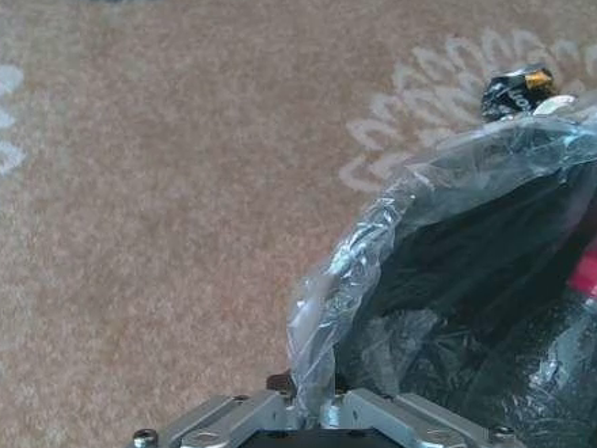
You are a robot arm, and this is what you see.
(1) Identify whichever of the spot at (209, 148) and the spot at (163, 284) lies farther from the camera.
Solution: the spot at (209, 148)
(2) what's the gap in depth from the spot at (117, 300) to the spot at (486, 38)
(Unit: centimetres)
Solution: about 20.5 centimetres
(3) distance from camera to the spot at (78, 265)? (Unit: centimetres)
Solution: about 44.4 centimetres
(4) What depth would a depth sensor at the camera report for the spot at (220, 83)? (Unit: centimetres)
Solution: about 55.8 centimetres
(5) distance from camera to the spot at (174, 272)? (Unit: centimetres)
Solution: about 45.3 centimetres
